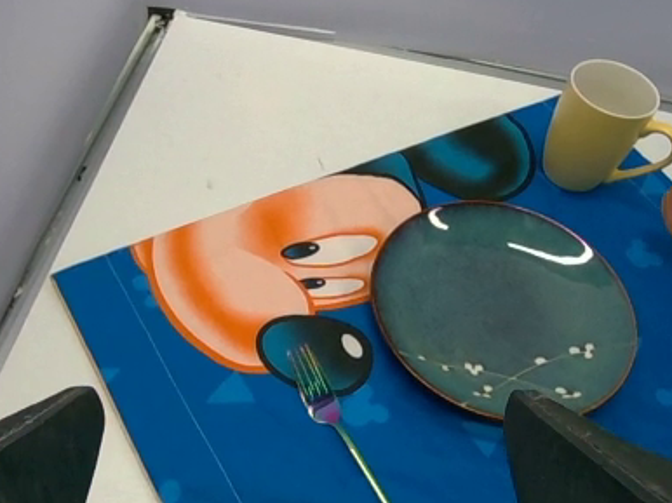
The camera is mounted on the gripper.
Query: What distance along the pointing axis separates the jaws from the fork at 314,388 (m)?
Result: 0.198
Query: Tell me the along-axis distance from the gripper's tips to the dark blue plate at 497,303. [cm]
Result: 28.4
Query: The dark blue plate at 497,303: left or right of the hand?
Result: right
